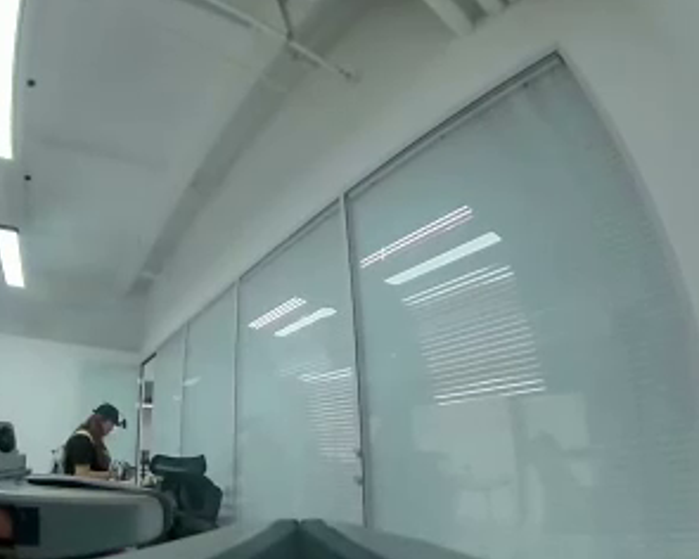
The spot at pixel (598, 136) and the spot at pixel (290, 207): which is further from the camera?
Answer:
The spot at pixel (290, 207).
Checking: how far is the spot at pixel (50, 53) from the spot at pixel (598, 136)?
Answer:
Approx. 2.85 metres.
Pick the farther one: the spot at pixel (470, 46) or the spot at pixel (50, 53).
Answer:
The spot at pixel (50, 53).
How much distance separates the camera from the spot at pixel (304, 425)?
Answer:
Approx. 1.47 metres.
Relative to the camera, is the spot at pixel (465, 126) farther off than the spot at pixel (55, 112)? True or false?
Answer:
False.
dist the spot at pixel (470, 46) to the spot at pixel (304, 425)?
Answer:
Approx. 1.74 metres.
How far would I have to move to get from the spot at pixel (55, 112) to the spot at pixel (465, 126) in a straight line?
Answer:
Approx. 2.71 metres.
